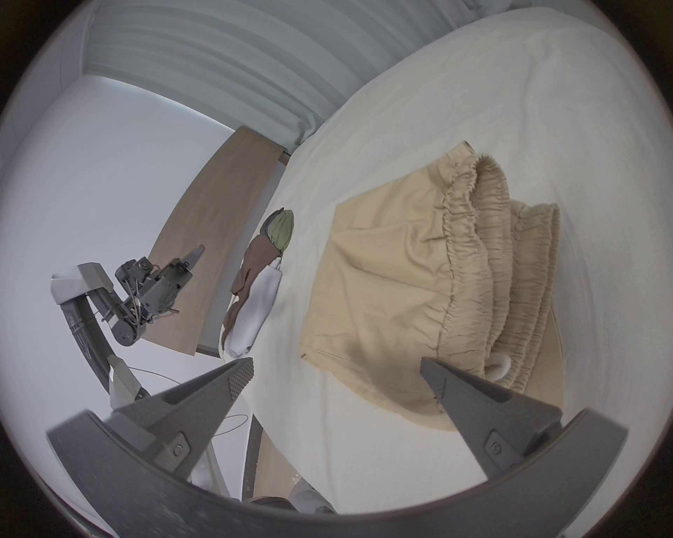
From where the picture was taken, the surface at 347,108 is about 733 mm away.
Relative to the camera, the surface at 280,222 sits at a depth of 543 mm.
Of the surface at 314,388 and the surface at 278,150, the more remote from the camera is the surface at 278,150.
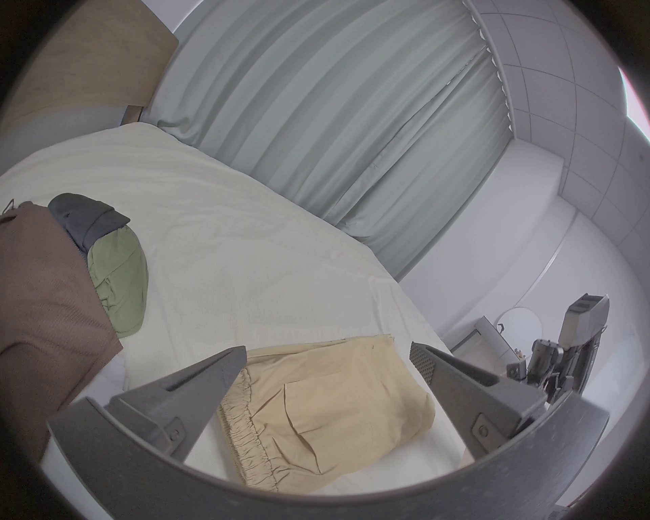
From where the picture was taken, the surface at 438,378 is about 64 mm away.
Relative to the camera, the surface at 291,259 sits at a depth of 523 mm.
Of the surface at 319,374 and the surface at 364,262, the more remote from the camera is the surface at 364,262.
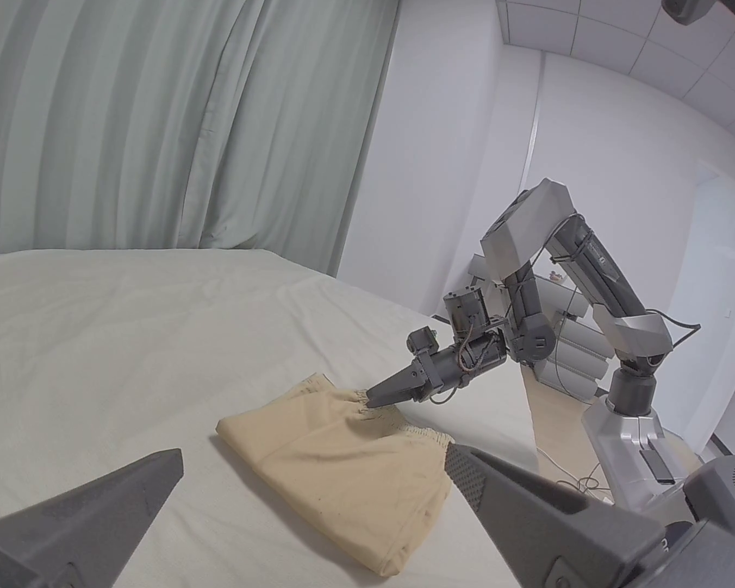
From where the picture was taken, the surface at 517,431 is about 531 mm away.
Relative to the camera, the surface at 373,267 sits at a depth of 2258 mm.
Of the surface at 203,381 and the surface at 315,235, the more remote from the camera is the surface at 315,235.
